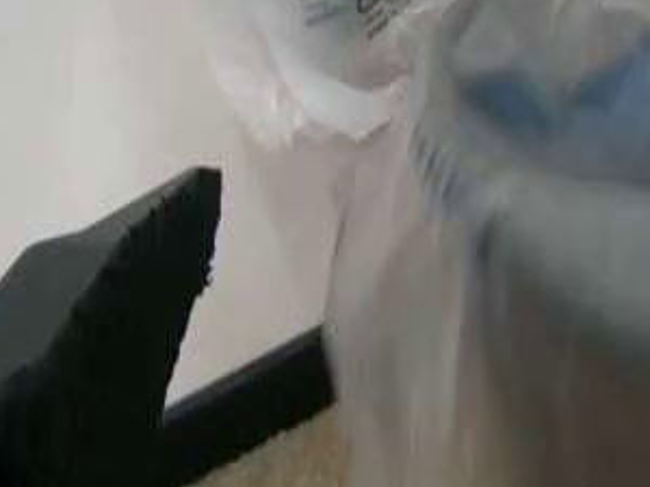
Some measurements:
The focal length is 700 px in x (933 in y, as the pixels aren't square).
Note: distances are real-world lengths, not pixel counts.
Question: What is the direct line distance between the point at <50, 213> and the point at <345, 11>?
Answer: 190 mm

Question: Give the 3D distance separating the point at <315, 96> and the point at <267, 334>.
Answer: 171 mm

Question: Figure out whether the point at <267, 334> or the point at <315, 96> is nearer the camera.
Answer: the point at <315, 96>

Question: Distance of the point at <345, 11> from the lens?
Answer: 350 mm

